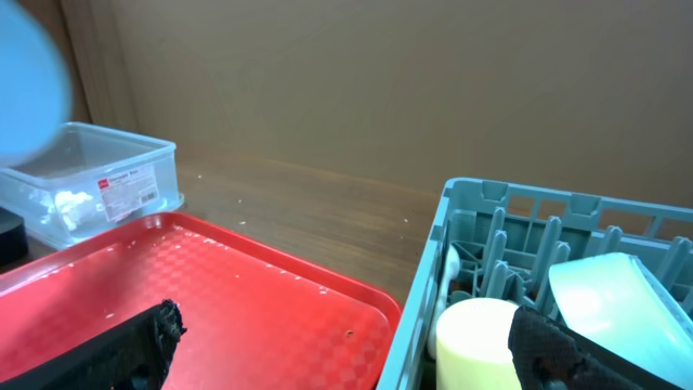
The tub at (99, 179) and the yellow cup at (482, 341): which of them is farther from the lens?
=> The tub.
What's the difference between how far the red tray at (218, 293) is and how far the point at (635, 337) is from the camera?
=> About 181 millimetres.
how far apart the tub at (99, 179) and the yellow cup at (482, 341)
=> About 467 millimetres.
